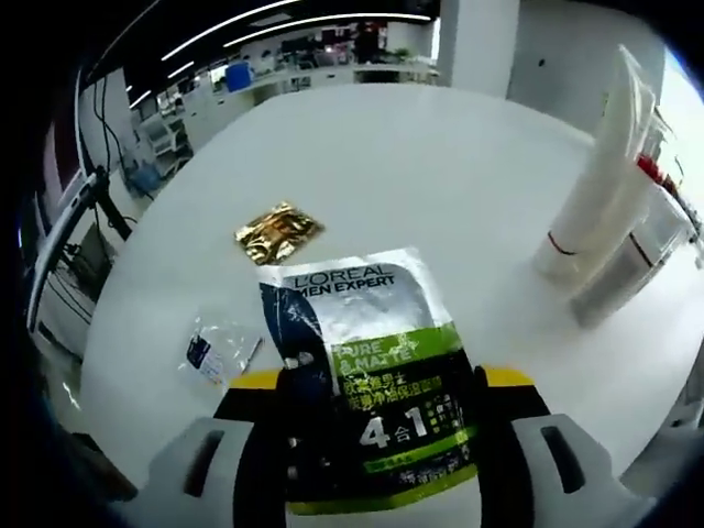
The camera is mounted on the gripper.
In this image, is pixel (213, 244) over 3 in away from the camera? True or false?
true
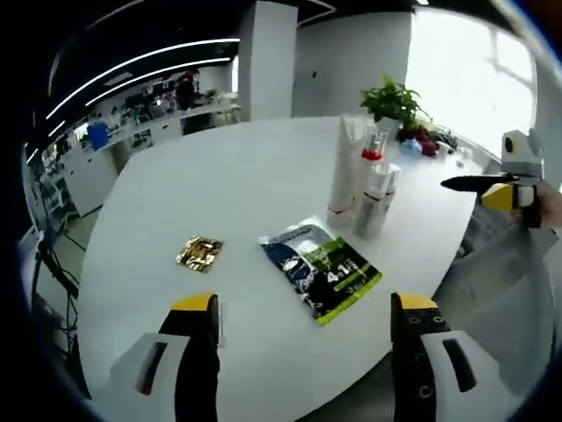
In this image, is pixel (181, 267) over 20 in away from the camera? True or false?
false
